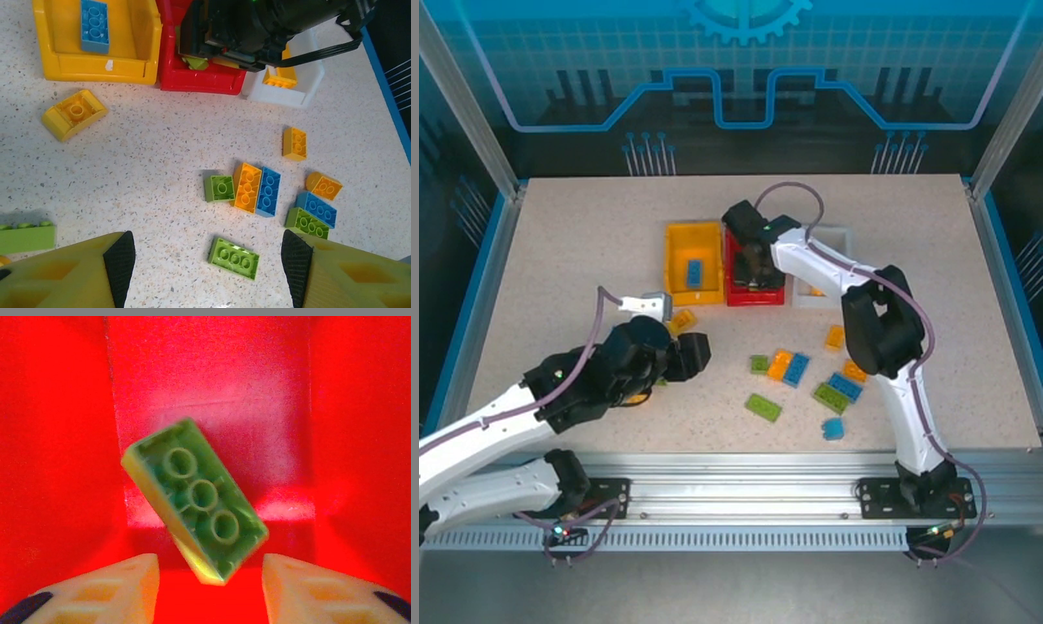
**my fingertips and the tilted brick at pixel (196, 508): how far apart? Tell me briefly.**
It's 2.2 cm.

